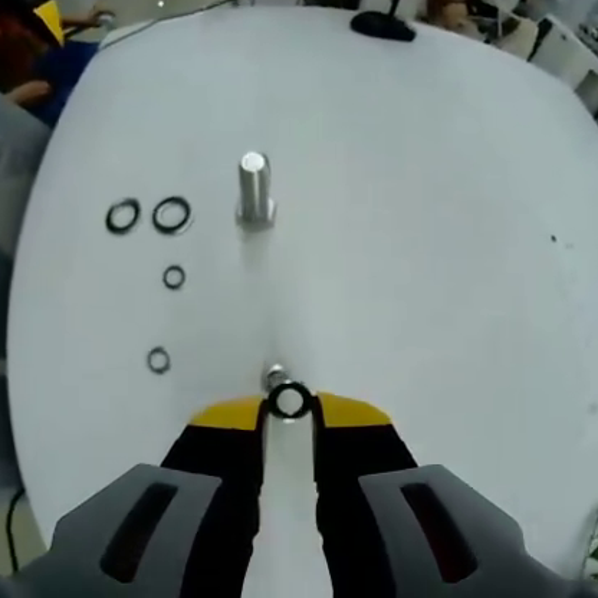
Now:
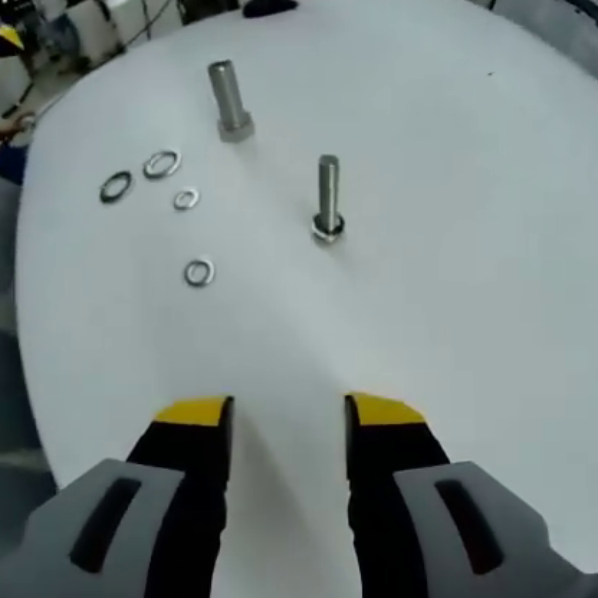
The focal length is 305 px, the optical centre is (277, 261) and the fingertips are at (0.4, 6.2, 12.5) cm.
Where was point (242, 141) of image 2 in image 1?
[255, 233]
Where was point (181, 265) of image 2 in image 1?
[147, 346]
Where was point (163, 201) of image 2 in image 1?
[156, 264]
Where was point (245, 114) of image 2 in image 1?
[266, 209]
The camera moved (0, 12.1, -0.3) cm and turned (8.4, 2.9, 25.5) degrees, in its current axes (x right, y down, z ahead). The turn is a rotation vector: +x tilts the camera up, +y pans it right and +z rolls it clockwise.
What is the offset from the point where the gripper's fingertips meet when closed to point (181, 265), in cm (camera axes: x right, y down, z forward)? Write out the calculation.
Same point in image 1: (147, 346)
Lens distortion: too large to triangulate
Depth by eye ≈ 18.5 cm
Right of the camera ≈ -6.0 cm
Down from the camera ≈ 0.3 cm
From the fingertips = (right, down, depth) − fingertips = (-6.0, 0.3, 18.5) − (0.4, 6.2, 12.5) = (-6.4, -5.9, 6.0) cm
Would the fingertips close on that exact spot? no
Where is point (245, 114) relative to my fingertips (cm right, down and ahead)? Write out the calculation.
Same point in image 1: (266, 209)
Lens distortion: too large to triangulate
Depth by eye ≈ 22.2 cm
Right of the camera ≈ -2.6 cm
Down from the camera ≈ -11.7 cm
From the fingertips = (right, down, depth) − fingertips = (-2.6, -11.7, 22.2) − (0.4, 6.2, 12.5) = (-3.0, -17.9, 9.7) cm
Would the fingertips close on that exact spot? no
